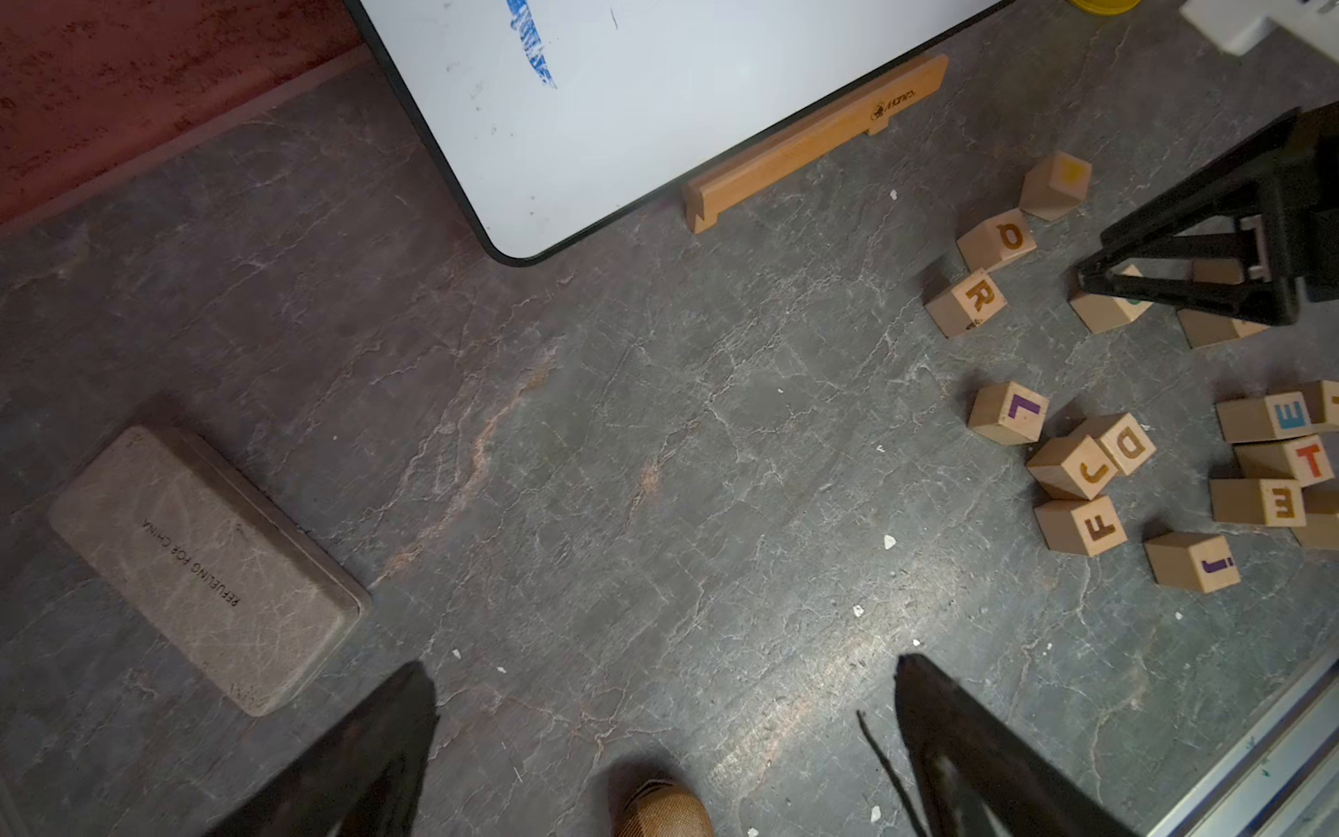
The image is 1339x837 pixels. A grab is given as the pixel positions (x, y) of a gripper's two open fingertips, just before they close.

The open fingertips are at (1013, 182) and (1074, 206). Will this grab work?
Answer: Yes

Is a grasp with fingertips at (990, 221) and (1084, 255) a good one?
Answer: No

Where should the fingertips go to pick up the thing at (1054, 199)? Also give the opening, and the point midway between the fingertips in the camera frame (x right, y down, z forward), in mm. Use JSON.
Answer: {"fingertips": [[997, 179], [1089, 211]], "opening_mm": 77, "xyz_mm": [291, -158, 360]}

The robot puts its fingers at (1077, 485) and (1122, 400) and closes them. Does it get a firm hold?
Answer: No

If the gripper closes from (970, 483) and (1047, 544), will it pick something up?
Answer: No

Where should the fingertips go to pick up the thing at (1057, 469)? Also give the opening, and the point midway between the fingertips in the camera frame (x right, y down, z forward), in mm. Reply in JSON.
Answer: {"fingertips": [[1027, 510], [1089, 405]], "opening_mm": 90, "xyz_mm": [280, 27, 333]}

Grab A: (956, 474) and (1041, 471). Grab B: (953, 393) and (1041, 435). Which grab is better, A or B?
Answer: B

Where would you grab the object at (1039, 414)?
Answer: [[952, 381], [1048, 428]]

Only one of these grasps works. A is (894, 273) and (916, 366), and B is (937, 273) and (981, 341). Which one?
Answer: B

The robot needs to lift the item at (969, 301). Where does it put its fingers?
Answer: [[937, 276], [971, 345]]

